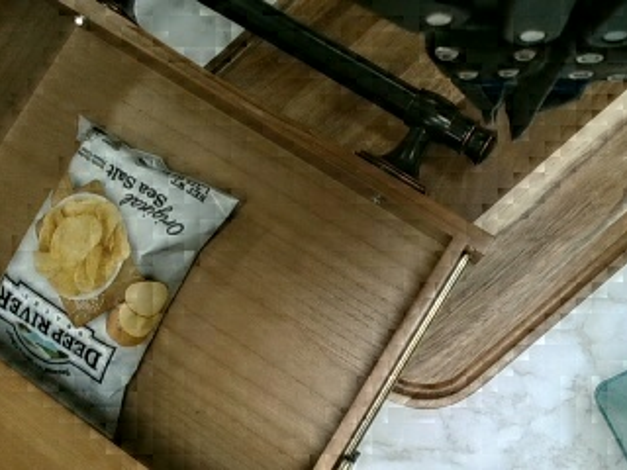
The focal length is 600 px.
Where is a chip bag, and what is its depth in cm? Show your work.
Position in the image: (67, 320)
Opposite edges: (23, 238), (163, 313)
Size in the image = √((163 - 23)² + (313 - 238)²) = 159 px
Actual size ≈ 10.8 cm
Distance from the camera = focal length × actual size / size in the image = 600 × 10.8 / 159 = 40.8 cm
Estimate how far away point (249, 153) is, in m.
0.433
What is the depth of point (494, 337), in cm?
42.6
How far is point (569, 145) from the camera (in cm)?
43.8
